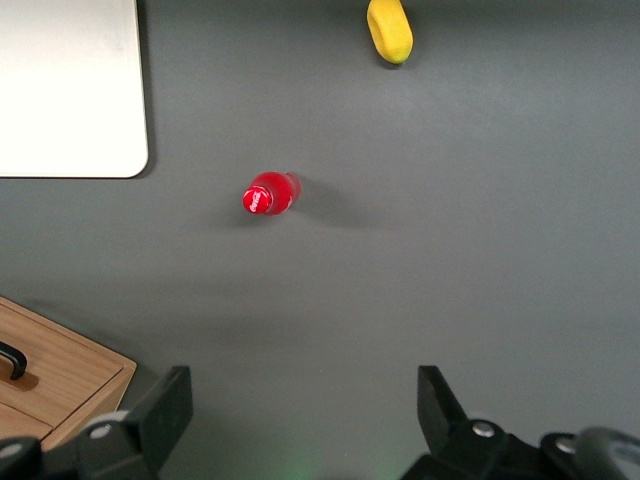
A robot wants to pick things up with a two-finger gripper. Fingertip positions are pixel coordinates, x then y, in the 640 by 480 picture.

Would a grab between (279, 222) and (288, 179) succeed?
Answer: No

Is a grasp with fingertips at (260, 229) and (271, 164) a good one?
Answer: Yes

